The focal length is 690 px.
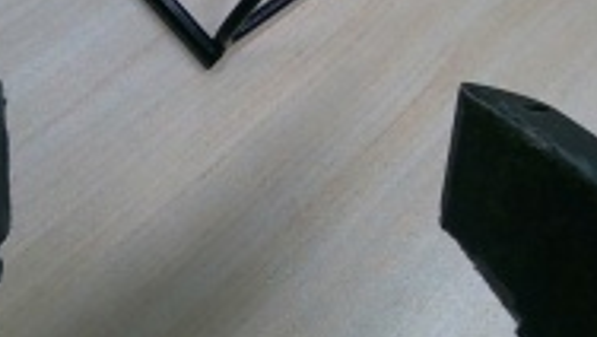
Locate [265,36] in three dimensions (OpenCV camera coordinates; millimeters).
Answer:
(-8, -30, 155)

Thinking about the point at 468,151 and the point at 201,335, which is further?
the point at 201,335

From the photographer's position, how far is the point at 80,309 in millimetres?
125

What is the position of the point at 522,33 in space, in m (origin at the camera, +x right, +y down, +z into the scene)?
(0.054, -0.034, 0.180)

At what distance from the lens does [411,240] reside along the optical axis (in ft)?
0.50

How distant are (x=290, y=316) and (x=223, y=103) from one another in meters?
0.04

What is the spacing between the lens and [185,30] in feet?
0.48

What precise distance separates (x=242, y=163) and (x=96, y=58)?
3.8 centimetres

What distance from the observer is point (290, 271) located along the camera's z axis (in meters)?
0.14

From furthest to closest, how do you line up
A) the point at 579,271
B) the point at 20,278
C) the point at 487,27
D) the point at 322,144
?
the point at 487,27 → the point at 322,144 → the point at 20,278 → the point at 579,271

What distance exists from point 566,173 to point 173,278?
0.07 metres

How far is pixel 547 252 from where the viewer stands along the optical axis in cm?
8.8

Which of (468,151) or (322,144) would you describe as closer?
(468,151)

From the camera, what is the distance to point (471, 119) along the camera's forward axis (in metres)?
0.10

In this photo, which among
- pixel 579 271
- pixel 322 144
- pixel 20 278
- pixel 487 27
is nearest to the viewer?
pixel 579 271

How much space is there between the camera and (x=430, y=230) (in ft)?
0.51

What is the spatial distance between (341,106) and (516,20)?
0.182 feet

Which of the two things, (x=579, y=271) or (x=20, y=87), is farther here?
(x=20, y=87)

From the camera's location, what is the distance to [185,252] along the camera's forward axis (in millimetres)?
135

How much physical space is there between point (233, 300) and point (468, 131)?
5.9 centimetres

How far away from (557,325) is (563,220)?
1.2 centimetres

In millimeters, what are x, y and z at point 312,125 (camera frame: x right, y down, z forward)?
(3, -9, 153)

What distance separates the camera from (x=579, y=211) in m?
0.08
